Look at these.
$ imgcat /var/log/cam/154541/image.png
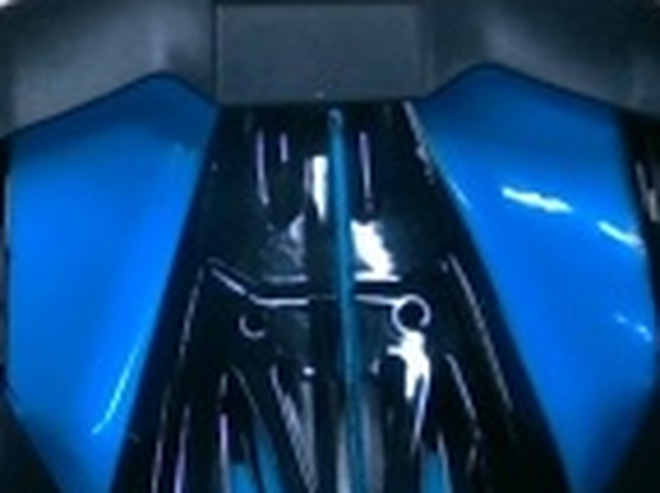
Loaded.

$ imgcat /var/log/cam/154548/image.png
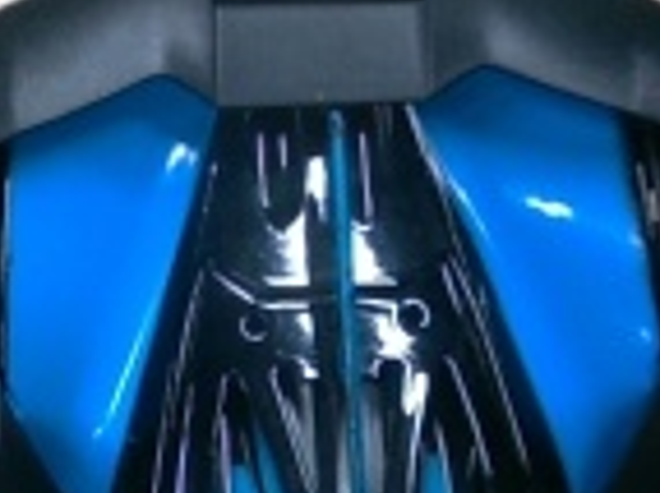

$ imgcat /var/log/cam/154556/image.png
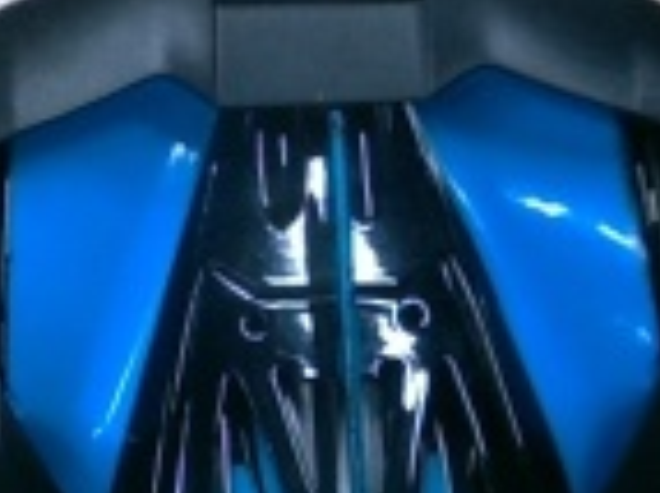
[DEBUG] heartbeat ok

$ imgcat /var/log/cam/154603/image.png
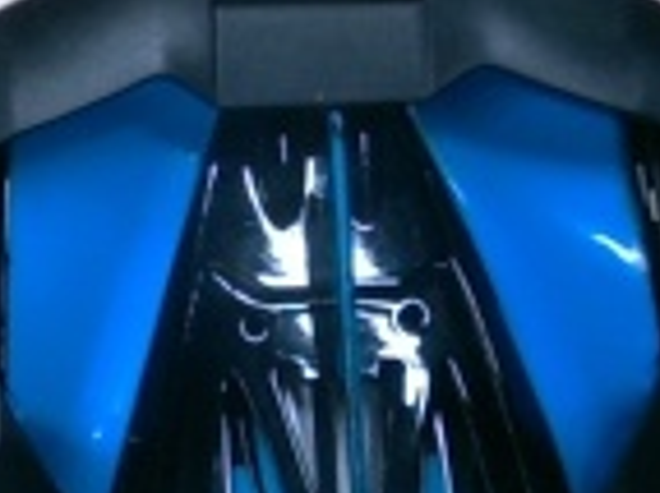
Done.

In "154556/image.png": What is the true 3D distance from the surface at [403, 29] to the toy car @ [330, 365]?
0.026 m
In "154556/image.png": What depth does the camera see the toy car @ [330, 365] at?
0.077 m
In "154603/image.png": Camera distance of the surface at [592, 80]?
0.076 m
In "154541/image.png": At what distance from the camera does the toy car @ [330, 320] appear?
0.076 m
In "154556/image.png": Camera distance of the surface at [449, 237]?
0.077 m
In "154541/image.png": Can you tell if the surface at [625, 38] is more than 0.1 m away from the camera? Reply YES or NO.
NO
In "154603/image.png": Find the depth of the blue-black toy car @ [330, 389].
0.077 m
